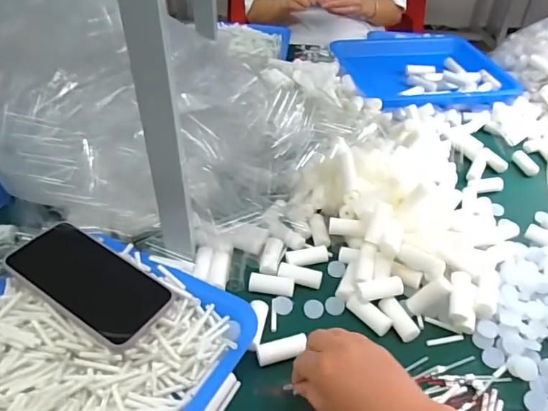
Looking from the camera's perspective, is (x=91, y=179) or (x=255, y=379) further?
(x=91, y=179)

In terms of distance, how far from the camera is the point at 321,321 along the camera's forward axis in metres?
0.482

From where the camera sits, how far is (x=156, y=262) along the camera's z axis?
19.44 inches

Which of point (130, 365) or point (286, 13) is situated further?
point (286, 13)

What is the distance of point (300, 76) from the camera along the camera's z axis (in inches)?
30.86

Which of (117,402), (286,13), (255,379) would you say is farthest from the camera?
(286,13)

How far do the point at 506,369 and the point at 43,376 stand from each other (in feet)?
1.405

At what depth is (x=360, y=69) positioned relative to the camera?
2.851 feet

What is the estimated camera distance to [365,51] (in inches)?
35.27

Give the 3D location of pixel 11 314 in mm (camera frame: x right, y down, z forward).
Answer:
(-239, 99, 421)

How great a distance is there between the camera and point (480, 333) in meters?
0.460

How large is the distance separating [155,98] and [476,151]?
0.558 m

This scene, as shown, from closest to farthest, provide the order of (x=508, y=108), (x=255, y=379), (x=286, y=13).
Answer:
(x=255, y=379) → (x=508, y=108) → (x=286, y=13)

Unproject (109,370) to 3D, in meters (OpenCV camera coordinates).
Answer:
(-0.148, 0.149, 0.410)

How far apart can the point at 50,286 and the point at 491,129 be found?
783 mm

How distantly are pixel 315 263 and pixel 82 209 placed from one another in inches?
11.85

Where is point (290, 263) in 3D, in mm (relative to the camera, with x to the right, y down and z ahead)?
(20, 69, 528)

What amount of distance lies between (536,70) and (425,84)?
21.5cm

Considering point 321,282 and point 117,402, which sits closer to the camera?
point 117,402

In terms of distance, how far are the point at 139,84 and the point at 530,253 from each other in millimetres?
488

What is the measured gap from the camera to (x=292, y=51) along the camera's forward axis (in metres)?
1.044

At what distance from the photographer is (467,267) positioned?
0.479 metres

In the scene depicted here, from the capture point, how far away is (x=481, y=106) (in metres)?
0.839
